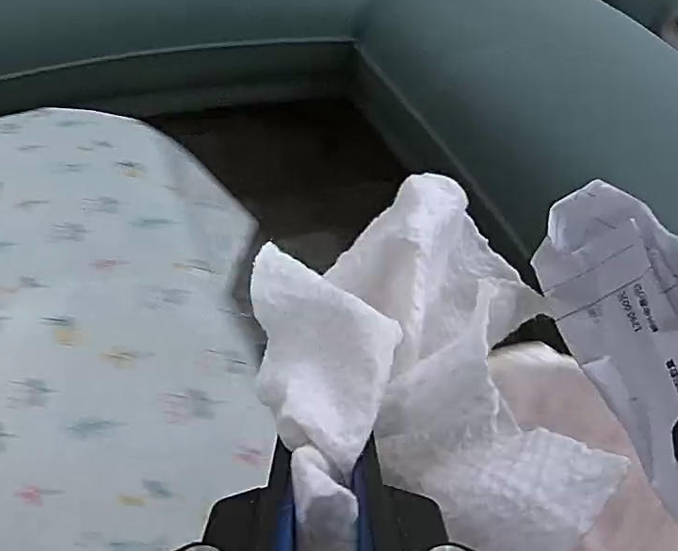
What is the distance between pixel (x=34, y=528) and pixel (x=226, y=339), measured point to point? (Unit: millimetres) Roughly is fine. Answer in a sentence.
They're about 133 mm apart.
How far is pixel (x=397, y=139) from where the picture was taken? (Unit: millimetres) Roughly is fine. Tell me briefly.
Around 894 mm.
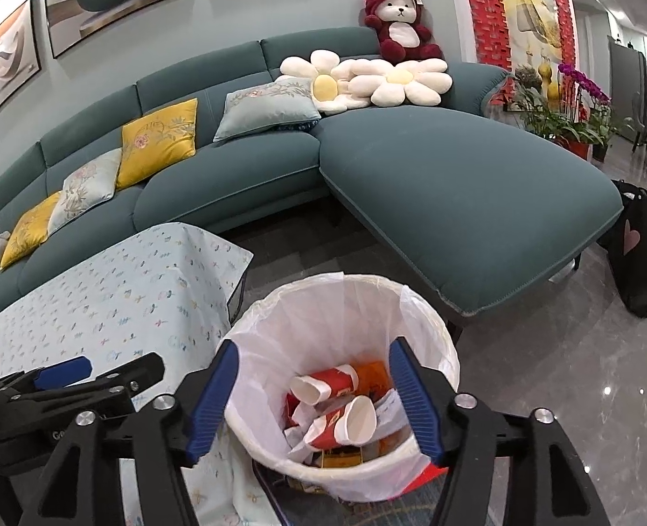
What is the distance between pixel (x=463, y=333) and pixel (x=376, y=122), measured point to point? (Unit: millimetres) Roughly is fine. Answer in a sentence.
They're about 712 mm apart.
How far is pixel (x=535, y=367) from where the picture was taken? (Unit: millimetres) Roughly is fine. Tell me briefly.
Around 575 mm.
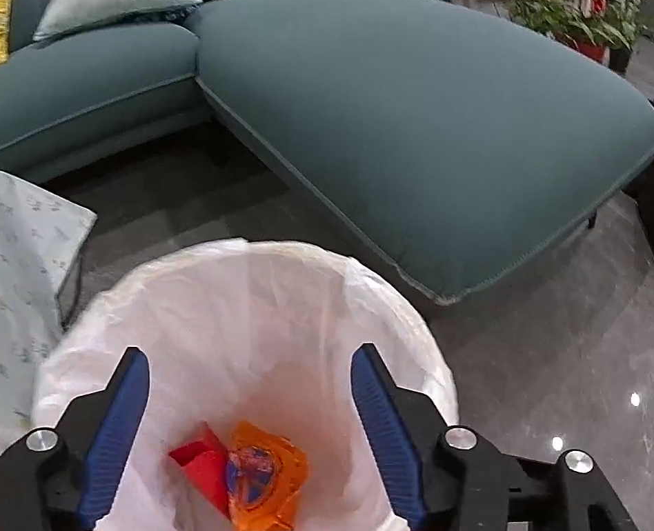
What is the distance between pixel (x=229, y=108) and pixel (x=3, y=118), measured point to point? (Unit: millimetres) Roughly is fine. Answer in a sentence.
They're about 480 mm apart.
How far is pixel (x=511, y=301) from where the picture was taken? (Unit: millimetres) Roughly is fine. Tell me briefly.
Around 814 mm.
